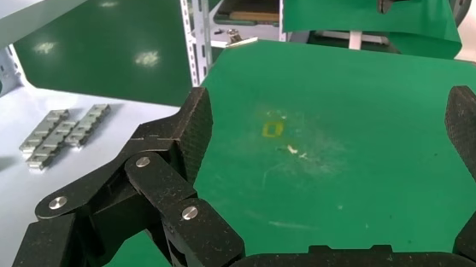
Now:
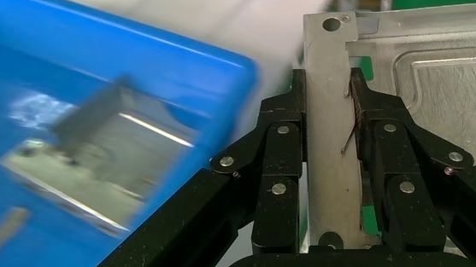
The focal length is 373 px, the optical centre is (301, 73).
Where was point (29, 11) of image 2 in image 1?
out of view
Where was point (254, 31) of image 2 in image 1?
out of view
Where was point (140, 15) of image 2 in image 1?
out of view
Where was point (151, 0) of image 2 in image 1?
out of view
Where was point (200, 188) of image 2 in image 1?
on the gripper
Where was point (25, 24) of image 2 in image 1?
out of view
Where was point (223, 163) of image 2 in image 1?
on the gripper
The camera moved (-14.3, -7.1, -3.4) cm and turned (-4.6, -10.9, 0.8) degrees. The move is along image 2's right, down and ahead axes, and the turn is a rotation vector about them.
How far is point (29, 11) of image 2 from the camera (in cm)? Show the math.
In image 1: out of view, so can't triangulate
Estimated depth ≈ 34.0 cm
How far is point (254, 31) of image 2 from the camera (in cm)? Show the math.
In image 1: out of view, so can't triangulate
Estimated depth ≈ 42.4 cm
